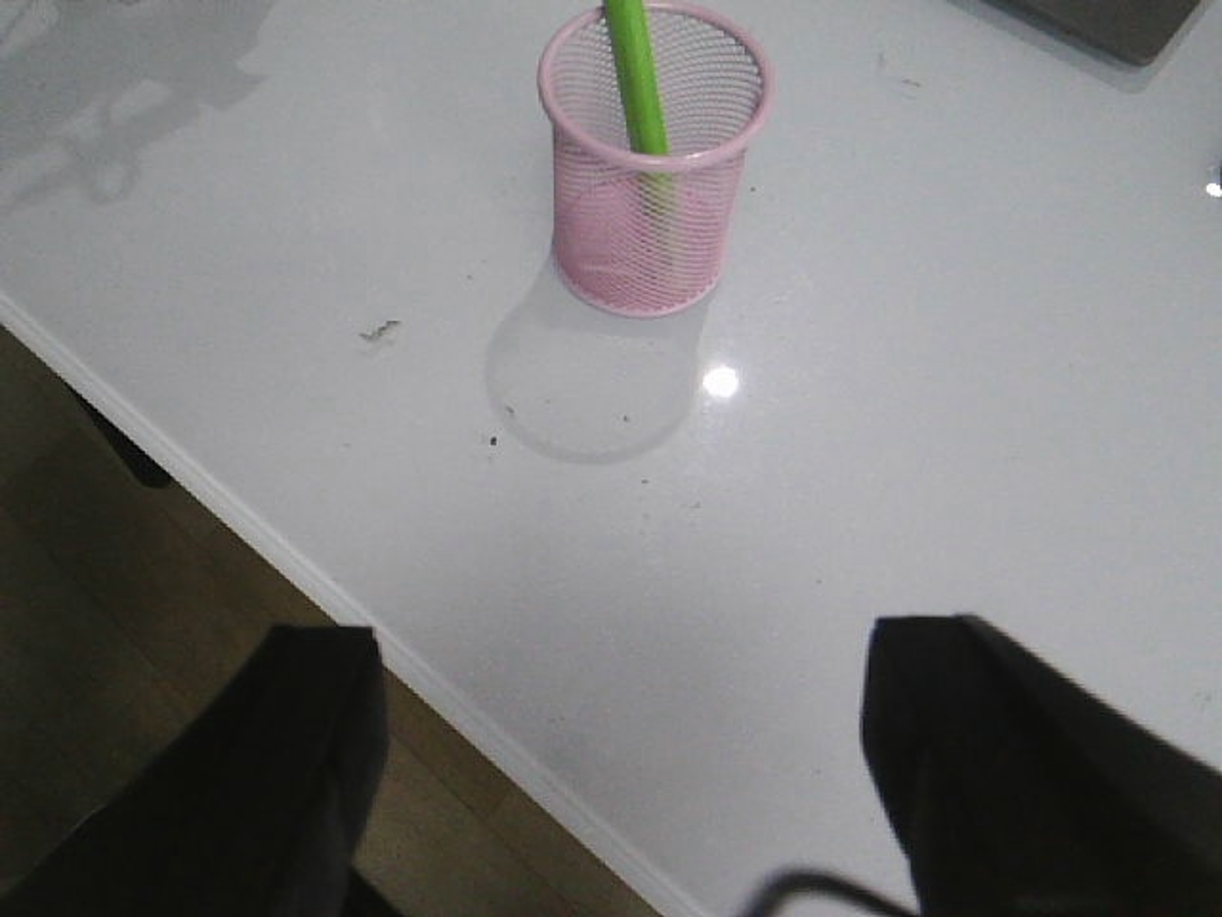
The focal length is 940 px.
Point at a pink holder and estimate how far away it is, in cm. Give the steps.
Location: (642, 220)
Edge pixels: (554, 169), (746, 151)
Size in the image = sqrt((746 - 554)**2 + (169 - 151)**2) = 193 px
True size ~ 7.4 cm
Depth = focal length * true size / size in the image = 940 * 7.4 / 193 = 36.0 cm
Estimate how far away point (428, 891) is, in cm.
104.7
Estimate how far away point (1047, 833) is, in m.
0.08
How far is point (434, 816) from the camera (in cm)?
108.2
